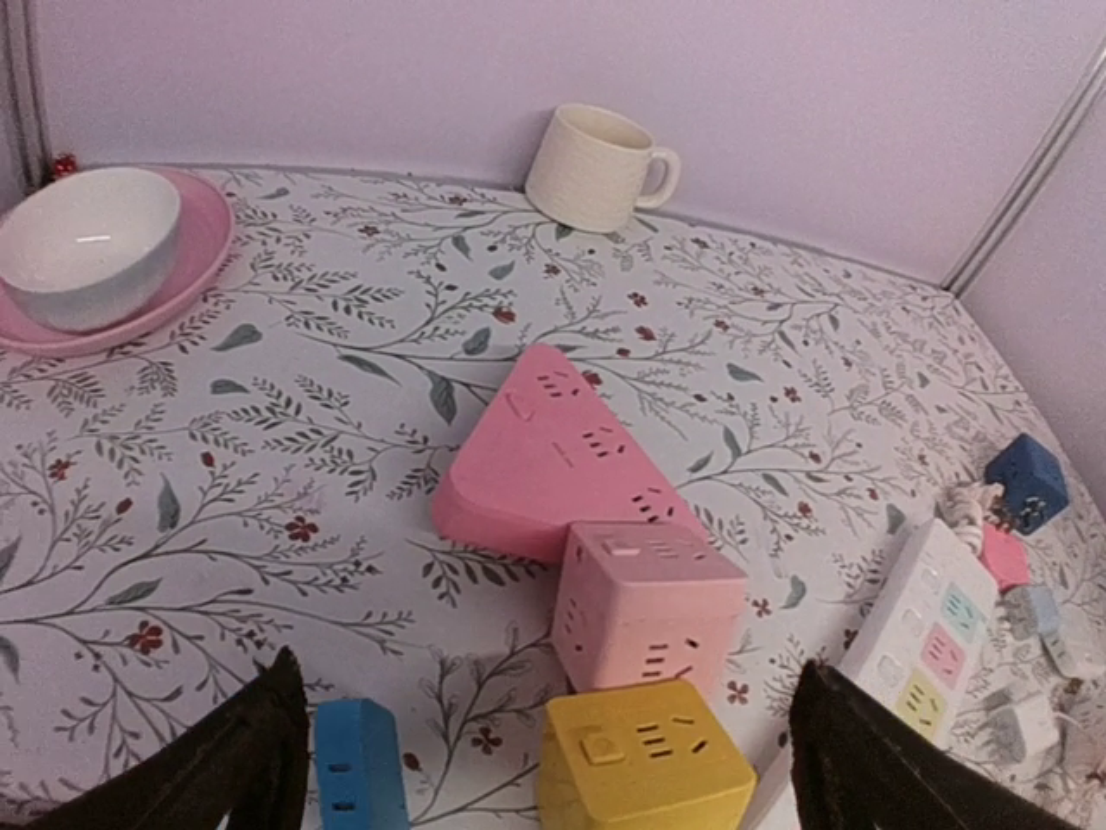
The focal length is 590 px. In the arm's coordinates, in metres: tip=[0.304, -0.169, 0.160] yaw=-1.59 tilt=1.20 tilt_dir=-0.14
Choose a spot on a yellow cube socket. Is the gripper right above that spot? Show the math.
Yellow cube socket: at (635, 756)
Spot straight below the gripper: (435, 779)
Offset right in the image ≈ 0.055 m
Offset up in the image ≈ 0.003 m
Image right, in the arm's axes = (cos(yaw), sin(yaw)) = (cos(-1.59), sin(-1.59)) = (-0.019, -1.000)
Image up, in the arm's axes = (-sin(yaw), cos(yaw)) = (1.000, -0.019)
Move = offset right × image right + offset up × image up = 0.055 × (-0.019, -1.000) + 0.003 × (1.000, -0.019) = (0.002, -0.055) m
Target = tip + move = (0.304, -0.169) + (0.002, -0.055) = (0.306, -0.224) m
Distance to move = √(0.002² + (-0.055)²) = 0.055 m
Lined up (within 0.02 m)? 0.055 ≥ 0.02, so no
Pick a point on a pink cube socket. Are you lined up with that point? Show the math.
Pink cube socket: at (650, 600)
Spot straight below the gripper: (435, 779)
Offset right in the image ≈ 0.061 m
Offset up in the image ≈ 0.058 m
Image right, in the arm's axes = (cos(yaw), sin(yaw)) = (cos(-1.59), sin(-1.59)) = (-0.019, -1.000)
Image up, in the arm's axes = (-sin(yaw), cos(yaw)) = (1.000, -0.019)
Move = offset right × image right + offset up × image up = 0.061 × (-0.019, -1.000) + 0.058 × (1.000, -0.019) = (0.057, -0.062) m
Target = tip + move = (0.304, -0.169) + (0.057, -0.062) = (0.361, -0.231) m
Distance to move = √(0.057² + (-0.062)²) = 0.084 m
Lined up (within 0.02 m)? 0.084 ≥ 0.02, so no
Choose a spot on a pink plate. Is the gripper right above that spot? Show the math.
Pink plate: at (204, 208)
Spot straight below the gripper: (435, 779)
Offset right in the image ≈ -0.213 m
Offset up in the image ≈ 0.312 m
Image right, in the arm's axes = (cos(yaw), sin(yaw)) = (cos(-1.59), sin(-1.59)) = (-0.019, -1.000)
Image up, in the arm's axes = (-sin(yaw), cos(yaw)) = (1.000, -0.019)
Move = offset right × image right + offset up × image up = -0.213 × (-0.019, -1.000) + 0.312 × (1.000, -0.019) = (0.316, 0.207) m
Target = tip + move = (0.304, -0.169) + (0.316, 0.207) = (0.620, 0.038) m
Distance to move = √(0.316² + 0.207²) = 0.378 m
Lined up (within 0.02 m)? 0.378 ≥ 0.02, so no
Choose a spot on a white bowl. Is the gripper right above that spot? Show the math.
White bowl: at (90, 246)
Spot straight below the gripper: (435, 779)
Offset right in the image ≈ -0.262 m
Offset up in the image ≈ 0.236 m
Image right, in the arm's axes = (cos(yaw), sin(yaw)) = (cos(-1.59), sin(-1.59)) = (-0.019, -1.000)
Image up, in the arm's axes = (-sin(yaw), cos(yaw)) = (1.000, -0.019)
Move = offset right × image right + offset up × image up = -0.262 × (-0.019, -1.000) + 0.236 × (1.000, -0.019) = (0.241, 0.258) m
Target = tip + move = (0.304, -0.169) + (0.241, 0.258) = (0.545, 0.089) m
Distance to move = √(0.241² + 0.258²) = 0.353 m
Lined up (within 0.02 m)? 0.353 ≥ 0.02, so no
